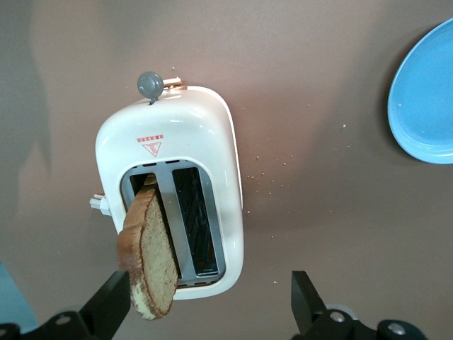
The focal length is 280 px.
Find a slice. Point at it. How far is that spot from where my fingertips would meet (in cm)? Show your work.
Where the fingertips would meet: at (211, 276), depth ≈ 16.4 cm
Slice: at (152, 255), depth ≈ 24.0 cm
Ahead = object depth - fingertip depth = 24.0 - 16.4 = 7.6 cm
Right of the fingertips ≈ -5.7 cm
Down from the fingertips ≈ 1.0 cm
Distance = √(ahead² + right² + down²) = √(7.6² + (-5.7)² + 1.0²) = 9.6 cm
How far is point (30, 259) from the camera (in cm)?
48.7
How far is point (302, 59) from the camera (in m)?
0.370
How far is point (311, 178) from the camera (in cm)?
43.3
